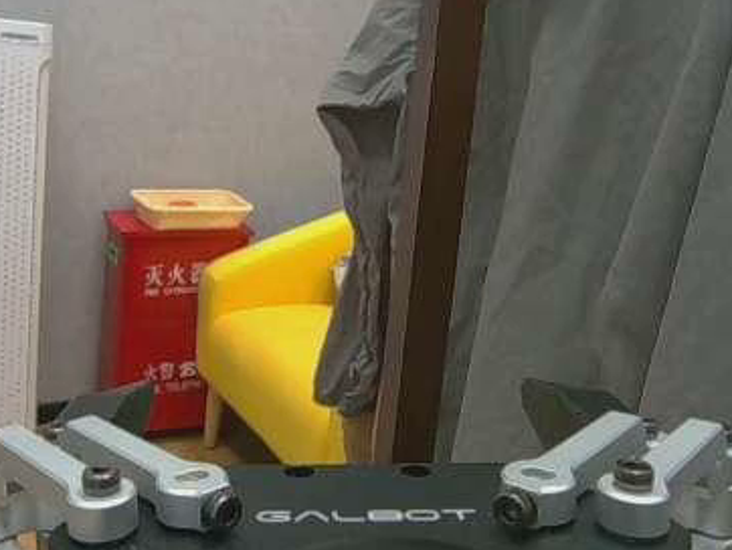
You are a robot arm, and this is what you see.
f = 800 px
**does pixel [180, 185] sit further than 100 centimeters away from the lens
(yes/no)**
Yes.

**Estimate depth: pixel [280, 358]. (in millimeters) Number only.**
1767

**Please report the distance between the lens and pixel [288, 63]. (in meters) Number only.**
2.233

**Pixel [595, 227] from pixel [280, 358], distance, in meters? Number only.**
1.247

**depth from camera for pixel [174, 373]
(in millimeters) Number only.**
2115

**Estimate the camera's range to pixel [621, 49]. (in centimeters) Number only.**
57.4

